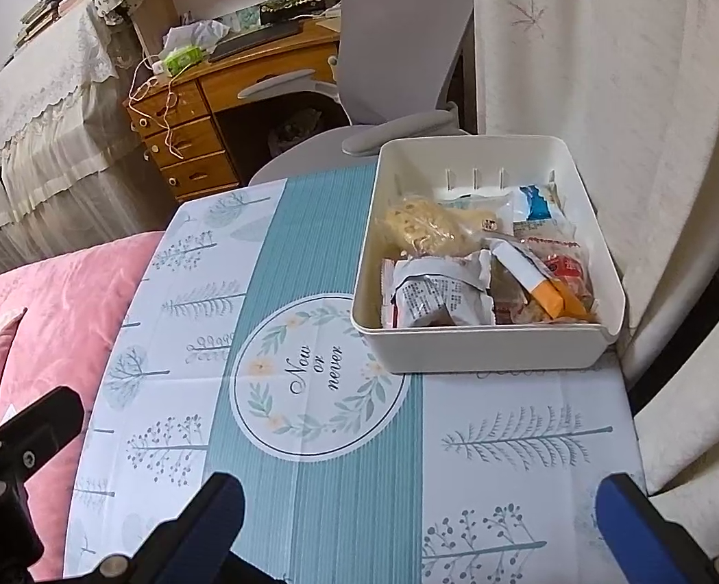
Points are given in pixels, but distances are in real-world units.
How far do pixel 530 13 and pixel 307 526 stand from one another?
661 mm

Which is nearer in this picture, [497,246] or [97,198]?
[497,246]

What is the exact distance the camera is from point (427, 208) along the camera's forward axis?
437 millimetres

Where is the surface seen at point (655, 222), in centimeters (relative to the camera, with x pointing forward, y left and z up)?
(25.1, -21.3, 6.0)

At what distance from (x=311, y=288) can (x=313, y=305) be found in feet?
0.095

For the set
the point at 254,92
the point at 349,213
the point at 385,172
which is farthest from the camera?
the point at 254,92

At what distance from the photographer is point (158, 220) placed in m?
1.683

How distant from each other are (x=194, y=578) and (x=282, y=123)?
1947 millimetres

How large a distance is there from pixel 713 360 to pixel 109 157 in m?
1.816

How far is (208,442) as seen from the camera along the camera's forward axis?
1.389ft

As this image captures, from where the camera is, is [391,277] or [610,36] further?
[391,277]

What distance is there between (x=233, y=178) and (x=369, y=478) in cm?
145.0

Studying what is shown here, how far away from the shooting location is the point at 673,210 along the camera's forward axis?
0.220 metres

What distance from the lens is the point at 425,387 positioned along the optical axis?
1.340 ft

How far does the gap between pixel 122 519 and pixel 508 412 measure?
1.481 feet

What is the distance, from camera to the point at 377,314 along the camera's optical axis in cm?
40.0

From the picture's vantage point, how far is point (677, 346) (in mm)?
305

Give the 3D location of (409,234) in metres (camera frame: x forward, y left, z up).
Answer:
(0.420, -0.049, 0.058)

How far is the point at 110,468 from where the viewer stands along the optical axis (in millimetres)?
429

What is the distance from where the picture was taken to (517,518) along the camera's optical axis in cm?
30.4

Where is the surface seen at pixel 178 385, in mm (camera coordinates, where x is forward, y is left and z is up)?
(484, 230, -108)

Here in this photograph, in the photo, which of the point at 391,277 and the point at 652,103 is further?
the point at 391,277

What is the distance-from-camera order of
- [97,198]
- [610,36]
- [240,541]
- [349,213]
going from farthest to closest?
[97,198], [349,213], [240,541], [610,36]
